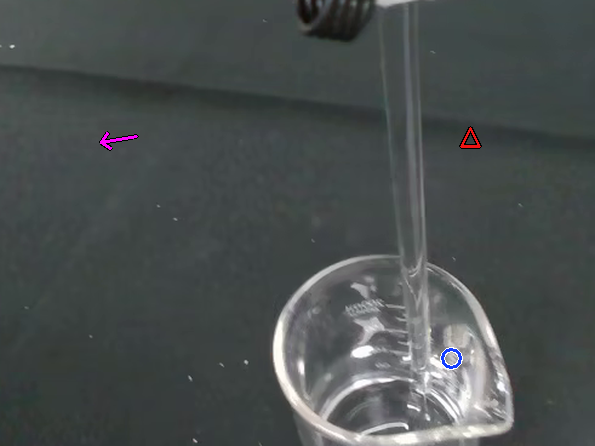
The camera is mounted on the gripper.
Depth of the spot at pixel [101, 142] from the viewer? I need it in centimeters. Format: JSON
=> {"answer_cm": 45.0}
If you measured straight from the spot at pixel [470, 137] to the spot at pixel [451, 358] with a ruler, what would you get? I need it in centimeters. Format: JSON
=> {"answer_cm": 17.8}
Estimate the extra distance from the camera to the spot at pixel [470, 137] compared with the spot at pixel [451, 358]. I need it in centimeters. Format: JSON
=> {"answer_cm": 14.4}
